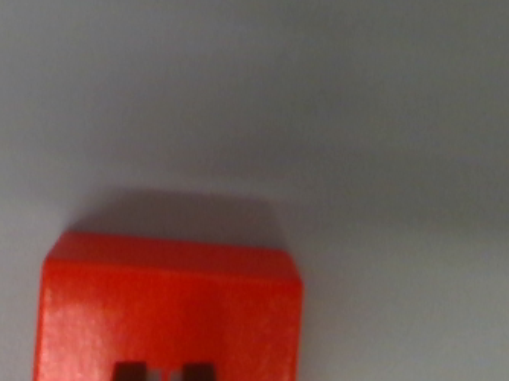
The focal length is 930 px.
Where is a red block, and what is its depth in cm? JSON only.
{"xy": [169, 305], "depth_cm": 15.6}
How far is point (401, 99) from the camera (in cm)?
17.3
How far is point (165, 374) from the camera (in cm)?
15.6
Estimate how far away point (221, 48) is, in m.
0.174
